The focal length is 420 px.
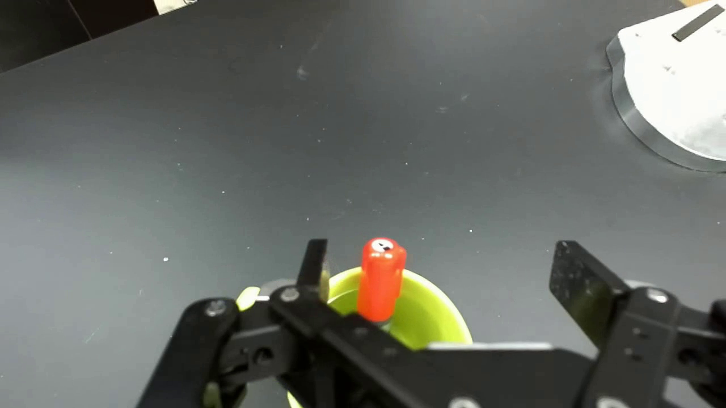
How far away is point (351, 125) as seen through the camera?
35.2 centimetres

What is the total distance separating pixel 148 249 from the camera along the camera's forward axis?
28.7 centimetres

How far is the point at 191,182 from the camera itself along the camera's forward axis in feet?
1.021

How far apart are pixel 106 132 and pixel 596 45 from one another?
0.467m

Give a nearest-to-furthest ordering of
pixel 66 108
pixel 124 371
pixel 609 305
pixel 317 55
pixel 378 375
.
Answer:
pixel 378 375, pixel 609 305, pixel 124 371, pixel 66 108, pixel 317 55

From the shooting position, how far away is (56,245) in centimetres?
28.0

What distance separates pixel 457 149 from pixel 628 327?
27.2 centimetres

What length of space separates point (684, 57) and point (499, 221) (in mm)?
275

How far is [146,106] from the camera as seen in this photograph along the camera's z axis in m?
0.334

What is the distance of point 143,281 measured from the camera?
0.911 ft

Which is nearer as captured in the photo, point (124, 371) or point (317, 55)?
point (124, 371)

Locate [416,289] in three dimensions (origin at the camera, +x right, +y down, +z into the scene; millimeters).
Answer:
(25, 41, 202)

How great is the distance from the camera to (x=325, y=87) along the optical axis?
1.198 feet

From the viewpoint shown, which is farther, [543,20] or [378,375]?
[543,20]

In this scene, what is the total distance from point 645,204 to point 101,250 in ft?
1.398

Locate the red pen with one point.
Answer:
(380, 284)

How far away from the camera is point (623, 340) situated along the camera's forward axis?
90 millimetres

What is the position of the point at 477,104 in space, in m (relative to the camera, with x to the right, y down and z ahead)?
(0.102, -0.093, 0.379)
